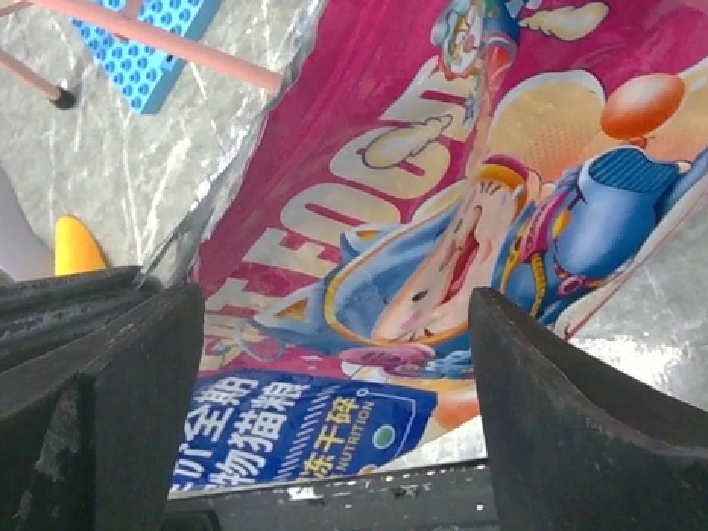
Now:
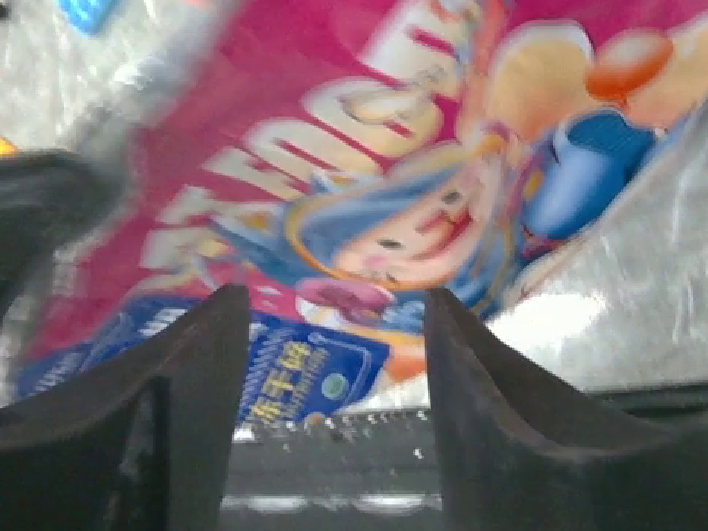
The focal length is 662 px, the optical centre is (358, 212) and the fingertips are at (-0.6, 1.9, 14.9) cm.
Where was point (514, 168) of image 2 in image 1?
[537, 205]
